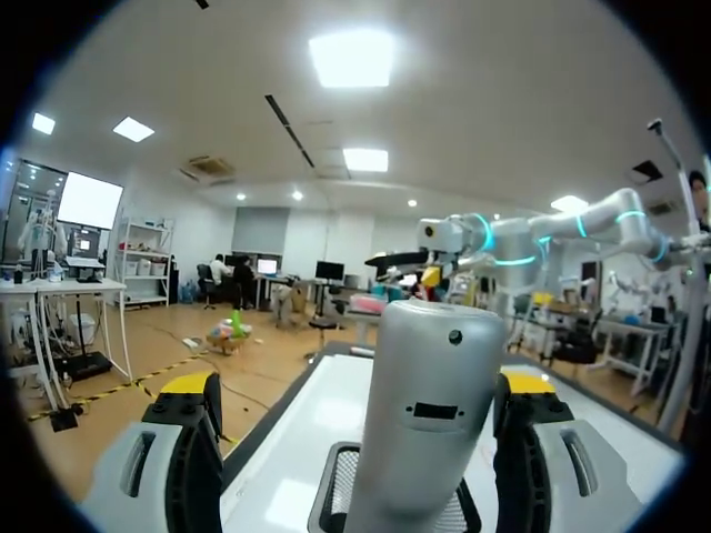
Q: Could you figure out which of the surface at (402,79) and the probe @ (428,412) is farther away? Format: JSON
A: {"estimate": "surface at (402,79)"}
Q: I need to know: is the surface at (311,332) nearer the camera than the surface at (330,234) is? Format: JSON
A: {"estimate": true}
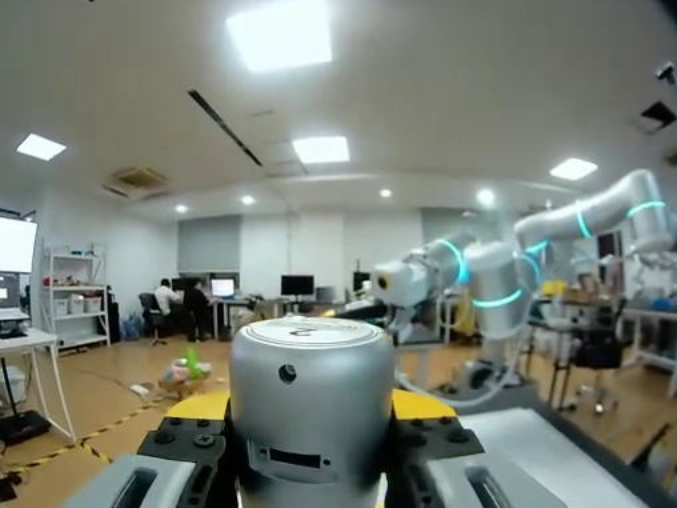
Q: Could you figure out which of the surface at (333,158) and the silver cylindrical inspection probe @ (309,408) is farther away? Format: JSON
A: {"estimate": "surface at (333,158)"}
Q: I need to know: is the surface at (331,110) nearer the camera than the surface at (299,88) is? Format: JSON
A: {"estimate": false}
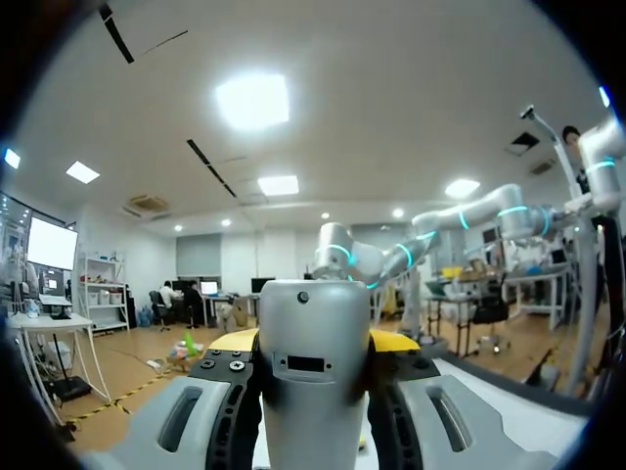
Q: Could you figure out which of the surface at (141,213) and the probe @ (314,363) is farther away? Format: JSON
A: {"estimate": "surface at (141,213)"}
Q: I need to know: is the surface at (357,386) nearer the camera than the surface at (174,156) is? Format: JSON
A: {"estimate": true}
